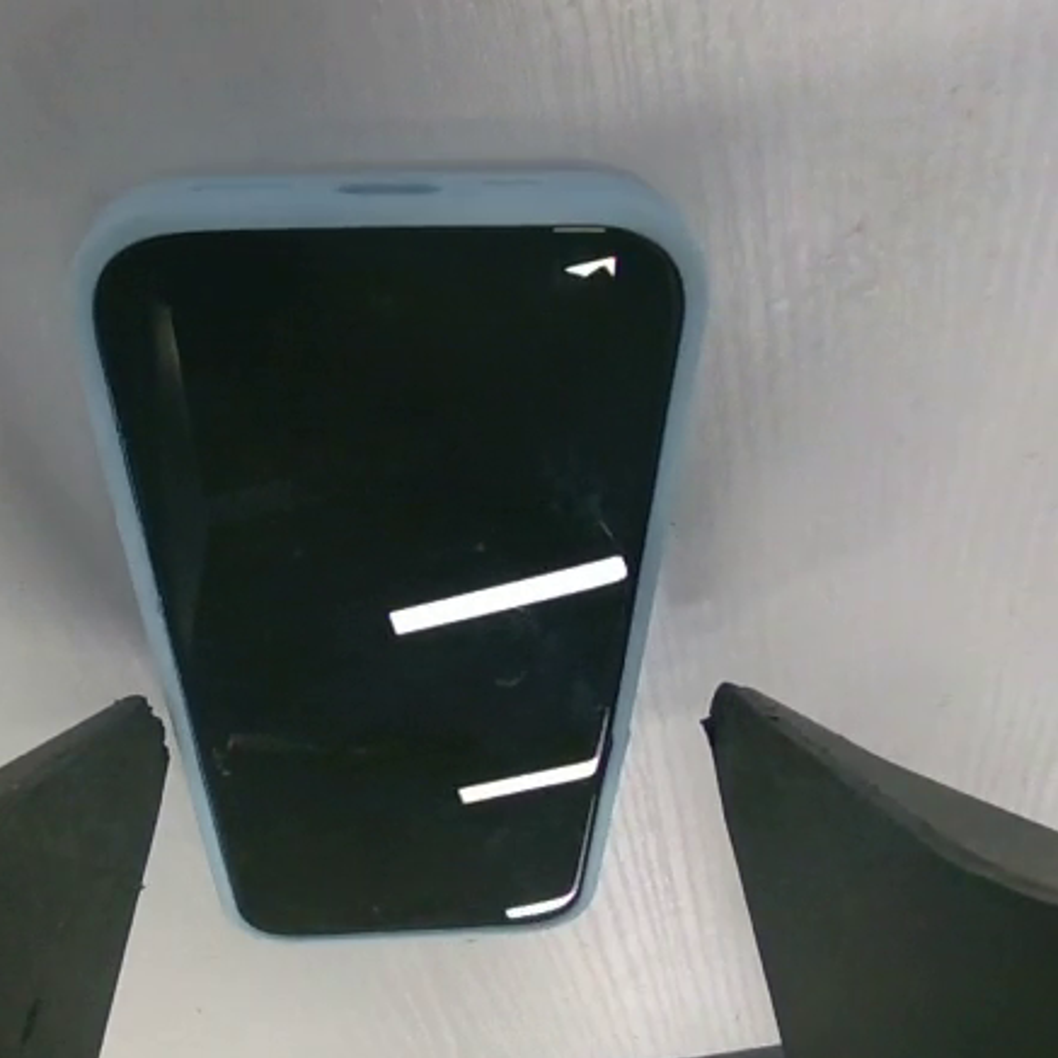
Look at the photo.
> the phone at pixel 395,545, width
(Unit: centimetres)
7.4
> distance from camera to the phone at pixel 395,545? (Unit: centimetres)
13.2
